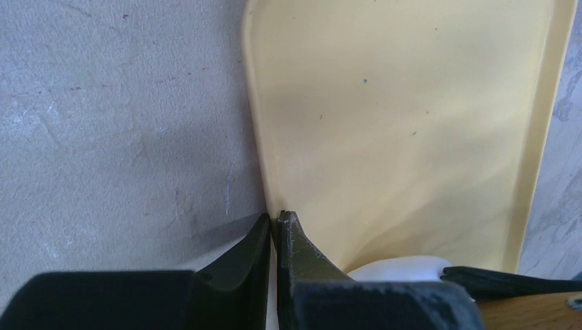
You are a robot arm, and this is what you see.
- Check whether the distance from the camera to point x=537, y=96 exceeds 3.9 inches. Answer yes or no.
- yes
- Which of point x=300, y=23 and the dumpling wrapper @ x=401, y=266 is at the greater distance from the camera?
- the dumpling wrapper @ x=401, y=266
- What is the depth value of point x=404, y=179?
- approx. 7.3 inches
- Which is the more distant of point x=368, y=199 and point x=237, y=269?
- point x=368, y=199
